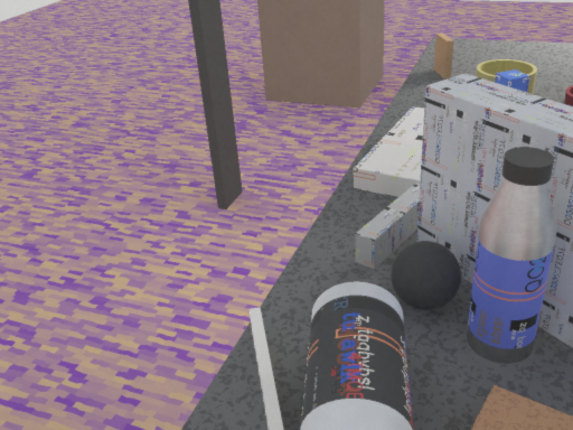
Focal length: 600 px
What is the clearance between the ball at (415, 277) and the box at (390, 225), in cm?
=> 3.2
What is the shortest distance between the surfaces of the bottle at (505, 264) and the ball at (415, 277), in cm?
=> 1.7
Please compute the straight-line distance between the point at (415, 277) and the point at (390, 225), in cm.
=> 9.2
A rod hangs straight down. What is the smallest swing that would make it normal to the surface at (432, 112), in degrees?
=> 90
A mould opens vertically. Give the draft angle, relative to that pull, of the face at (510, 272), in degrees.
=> 0
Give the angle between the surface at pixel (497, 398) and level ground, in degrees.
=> 0
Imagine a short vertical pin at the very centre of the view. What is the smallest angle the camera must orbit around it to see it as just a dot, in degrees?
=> 58
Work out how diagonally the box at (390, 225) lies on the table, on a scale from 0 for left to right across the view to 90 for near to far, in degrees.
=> 51
